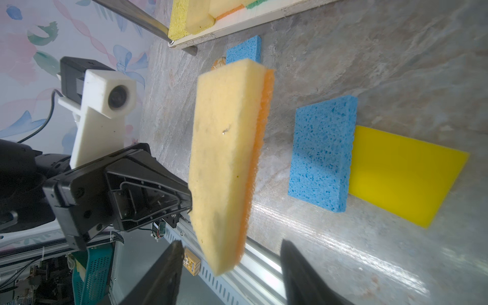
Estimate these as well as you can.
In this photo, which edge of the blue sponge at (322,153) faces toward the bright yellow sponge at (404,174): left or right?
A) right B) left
A
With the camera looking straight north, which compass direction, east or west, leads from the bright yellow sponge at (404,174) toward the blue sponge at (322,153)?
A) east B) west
B
